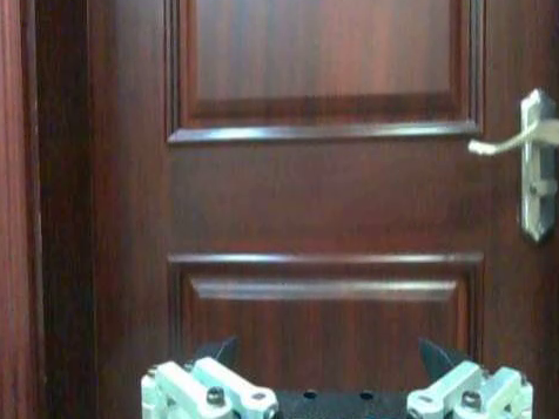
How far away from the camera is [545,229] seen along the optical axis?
469mm

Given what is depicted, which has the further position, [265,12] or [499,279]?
[265,12]

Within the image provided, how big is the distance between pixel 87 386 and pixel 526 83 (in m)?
0.69

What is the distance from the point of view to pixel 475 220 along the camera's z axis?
0.49 metres

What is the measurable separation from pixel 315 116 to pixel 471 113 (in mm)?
212

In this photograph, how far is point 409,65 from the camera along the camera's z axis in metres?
0.51

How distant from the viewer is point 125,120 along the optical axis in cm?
57.6

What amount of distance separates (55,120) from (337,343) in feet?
1.44

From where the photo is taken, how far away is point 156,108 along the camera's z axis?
0.57m

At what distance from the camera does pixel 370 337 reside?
1.701ft

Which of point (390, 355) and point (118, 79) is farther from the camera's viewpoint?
point (118, 79)

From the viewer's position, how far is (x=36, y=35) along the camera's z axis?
0.49m

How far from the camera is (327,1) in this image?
1.732 feet

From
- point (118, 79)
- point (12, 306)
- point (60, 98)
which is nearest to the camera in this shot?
point (12, 306)

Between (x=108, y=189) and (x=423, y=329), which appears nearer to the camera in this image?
(x=423, y=329)

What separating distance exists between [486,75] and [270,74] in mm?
295

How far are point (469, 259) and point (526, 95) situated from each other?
0.18 m

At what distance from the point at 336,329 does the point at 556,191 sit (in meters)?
0.32

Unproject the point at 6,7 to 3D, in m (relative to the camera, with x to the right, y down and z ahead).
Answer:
(-0.324, -0.180, 0.483)

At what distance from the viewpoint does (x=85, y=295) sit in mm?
563

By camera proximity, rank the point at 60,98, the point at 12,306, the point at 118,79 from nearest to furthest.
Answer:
1. the point at 12,306
2. the point at 60,98
3. the point at 118,79

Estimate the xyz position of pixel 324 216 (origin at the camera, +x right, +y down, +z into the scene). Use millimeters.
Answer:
(65, 7, 528)

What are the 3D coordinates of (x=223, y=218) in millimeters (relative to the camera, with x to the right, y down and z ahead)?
(-78, 10, 553)
